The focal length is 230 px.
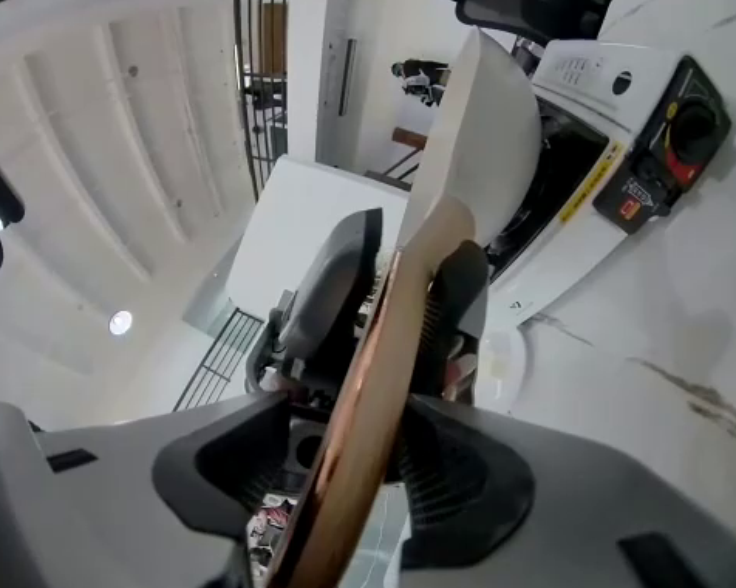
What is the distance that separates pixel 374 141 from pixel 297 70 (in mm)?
1910

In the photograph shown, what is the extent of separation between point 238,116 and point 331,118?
3.855 m

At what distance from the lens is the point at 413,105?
3087mm

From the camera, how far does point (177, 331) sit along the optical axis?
14.407 ft

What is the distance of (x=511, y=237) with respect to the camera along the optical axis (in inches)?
9.85

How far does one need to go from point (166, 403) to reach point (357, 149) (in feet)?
20.864

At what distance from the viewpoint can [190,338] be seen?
4.452 m

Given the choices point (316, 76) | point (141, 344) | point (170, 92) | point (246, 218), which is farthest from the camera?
point (246, 218)

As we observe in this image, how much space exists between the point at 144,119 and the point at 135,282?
3852 millimetres

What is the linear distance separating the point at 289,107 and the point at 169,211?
4240mm

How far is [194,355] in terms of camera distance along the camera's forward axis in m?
4.294

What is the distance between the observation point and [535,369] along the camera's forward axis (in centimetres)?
24.0

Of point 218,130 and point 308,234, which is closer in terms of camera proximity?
point 308,234

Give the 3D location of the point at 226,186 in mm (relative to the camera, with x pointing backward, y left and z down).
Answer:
(-5826, 4183, -3212)

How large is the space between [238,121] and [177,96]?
1.912 meters

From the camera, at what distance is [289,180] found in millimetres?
1855

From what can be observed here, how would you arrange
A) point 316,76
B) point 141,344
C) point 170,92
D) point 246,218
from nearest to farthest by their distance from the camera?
1. point 316,76
2. point 170,92
3. point 141,344
4. point 246,218

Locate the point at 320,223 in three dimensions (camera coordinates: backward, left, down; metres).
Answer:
(-2.175, 0.451, -0.683)

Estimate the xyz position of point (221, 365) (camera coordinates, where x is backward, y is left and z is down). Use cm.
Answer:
(-440.9, 311.2, 160.6)

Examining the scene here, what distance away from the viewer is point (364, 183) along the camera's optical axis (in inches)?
67.76

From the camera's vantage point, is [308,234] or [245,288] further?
[245,288]

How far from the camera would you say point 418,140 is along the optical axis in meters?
2.492

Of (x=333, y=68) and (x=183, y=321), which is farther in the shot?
(x=183, y=321)
